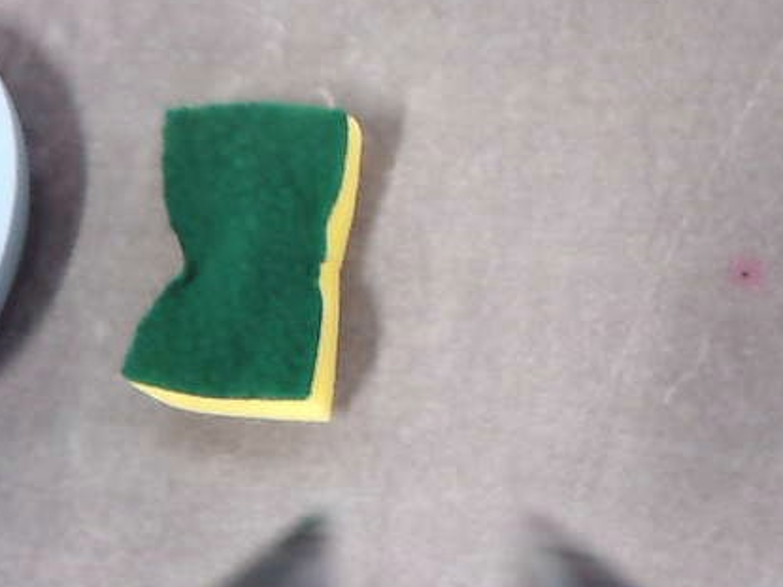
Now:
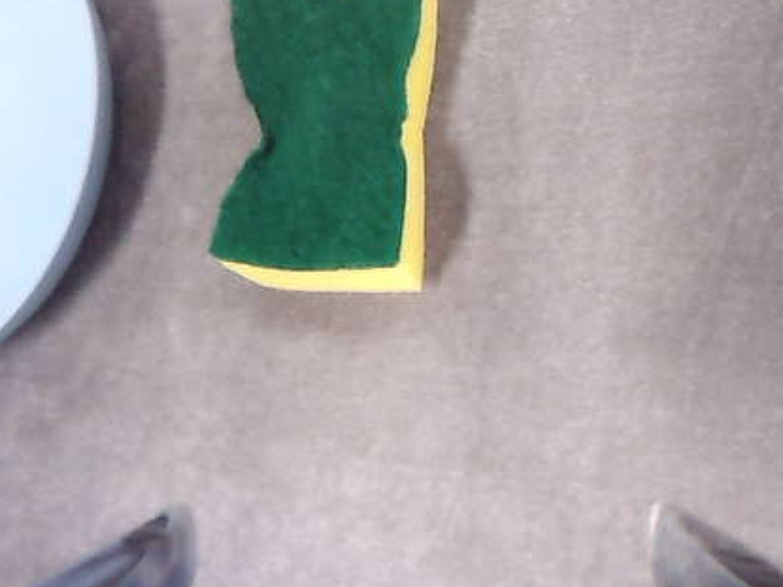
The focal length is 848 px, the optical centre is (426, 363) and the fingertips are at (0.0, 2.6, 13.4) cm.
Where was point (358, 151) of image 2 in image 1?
[277, 288]
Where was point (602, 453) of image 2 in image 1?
out of view
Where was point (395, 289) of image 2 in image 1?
[304, 418]
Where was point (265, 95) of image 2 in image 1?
[190, 228]
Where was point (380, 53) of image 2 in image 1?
[304, 201]
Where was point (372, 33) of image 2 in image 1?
[297, 182]
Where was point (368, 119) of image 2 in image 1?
[289, 260]
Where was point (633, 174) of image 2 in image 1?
[531, 326]
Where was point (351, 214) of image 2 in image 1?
[267, 347]
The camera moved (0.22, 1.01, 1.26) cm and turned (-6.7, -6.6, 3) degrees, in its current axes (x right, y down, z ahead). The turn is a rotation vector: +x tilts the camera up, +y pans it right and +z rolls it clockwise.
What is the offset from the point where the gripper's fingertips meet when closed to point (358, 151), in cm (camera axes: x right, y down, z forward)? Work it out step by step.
Match in image 1: (277, 288)
Lens distortion: small
Without the rotation = (277, 288) rotated by (6.7, 6.6, -3) degrees = (368, 194)
Disparity in y = 194 - 151 = 43 px
Pixels from centre = 194 - 363 = -169 px
Depth = (focal length * move down - pixels from centre * move ahead) / disparity = (848 * 1.01 - (-169) * 1.26) / 43 = (856.48 - (-212.94)) / 43 = 1069.42 / 43 = 24.9 cm
Right of the camera = (x - centre x) * depth / focal length = (358 - 426) * 24.9 / 848 = -2.0 cm
Down from the camera = (y - centre y) * depth / focal length = (151 - 363) * 24.9 / 848 = -6.2 cm
From the fingertips = (right, down, depth) - fingertips = (-2.0, -6.2, 24.9) - (0.0, 2.6, 13.4) = (-2.0, -8.8, 11.5) cm
Between the fingers? no
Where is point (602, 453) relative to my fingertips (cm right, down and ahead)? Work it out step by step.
Match in image 1: out of view, so can't triangulate
Estimated depth ~ 25.6 cm
Right of the camera = (x - centre x) * depth / focal length = (602 - 426) * 25.6 / 848 = 5.3 cm
Down from the camera = (y - centre y) * depth / focal length = (453 - 363) * 25.6 / 848 = 2.7 cm
From the fingertips = (right, down, depth) - fingertips = (5.3, 2.7, 25.6) - (0.0, 2.6, 13.4) = (5.3, 0.1, 12.2) cm
Between the fingers? no
